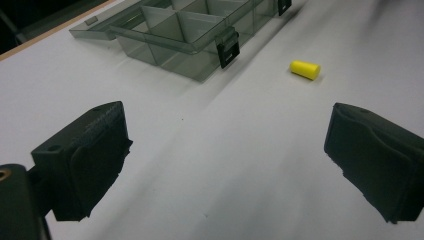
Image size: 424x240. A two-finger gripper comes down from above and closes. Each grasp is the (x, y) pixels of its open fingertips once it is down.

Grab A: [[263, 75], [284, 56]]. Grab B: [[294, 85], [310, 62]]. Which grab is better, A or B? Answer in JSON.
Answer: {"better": "B", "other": "misses"}

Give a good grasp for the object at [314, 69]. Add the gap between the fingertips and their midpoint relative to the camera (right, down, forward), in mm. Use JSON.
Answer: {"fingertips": [[275, 66], [336, 80]], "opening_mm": 53, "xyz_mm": [81, -41, 189]}

